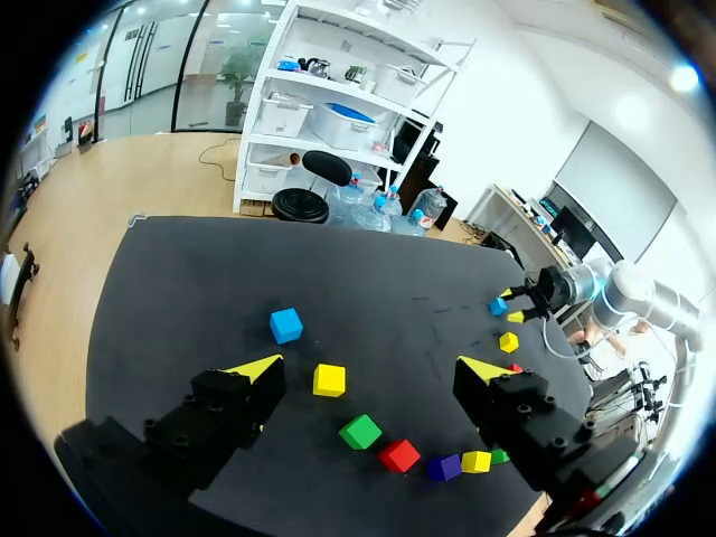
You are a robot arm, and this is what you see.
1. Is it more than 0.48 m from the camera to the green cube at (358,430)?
No.
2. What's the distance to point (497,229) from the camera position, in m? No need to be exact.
About 3.28 m.
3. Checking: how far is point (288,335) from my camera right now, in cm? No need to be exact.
About 26 cm.
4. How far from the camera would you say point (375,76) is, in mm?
About 1118 mm.
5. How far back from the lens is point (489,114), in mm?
About 1842 mm.
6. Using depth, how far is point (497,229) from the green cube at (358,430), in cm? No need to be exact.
About 378 cm.
